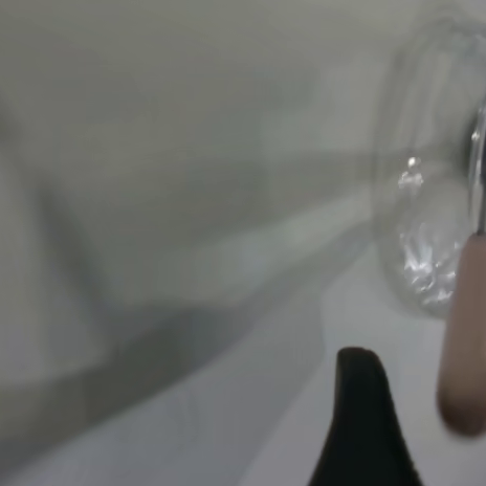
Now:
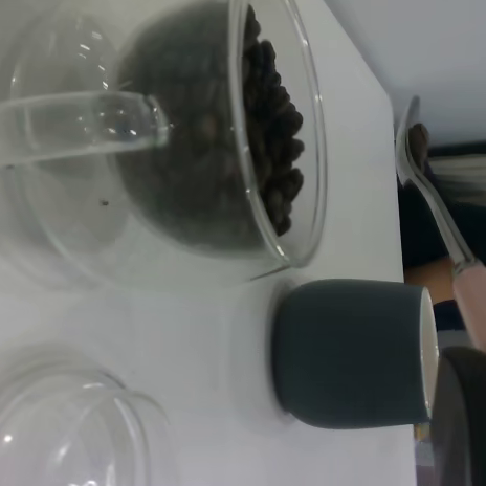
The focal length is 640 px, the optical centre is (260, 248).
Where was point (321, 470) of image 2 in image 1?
out of view
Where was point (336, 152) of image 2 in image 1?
out of view
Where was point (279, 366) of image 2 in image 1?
out of view
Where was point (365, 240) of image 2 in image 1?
out of view
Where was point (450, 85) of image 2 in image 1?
out of view
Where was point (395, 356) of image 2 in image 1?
out of view
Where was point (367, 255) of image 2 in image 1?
out of view
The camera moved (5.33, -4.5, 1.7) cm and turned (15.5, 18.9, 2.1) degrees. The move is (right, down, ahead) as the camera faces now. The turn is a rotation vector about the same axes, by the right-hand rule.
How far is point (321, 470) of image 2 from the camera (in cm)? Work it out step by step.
Same point in image 1: out of view, so can't triangulate
Depth ≈ 46.4 cm
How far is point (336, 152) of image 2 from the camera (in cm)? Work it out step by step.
Same point in image 1: out of view, so can't triangulate
Depth ≈ 59.4 cm
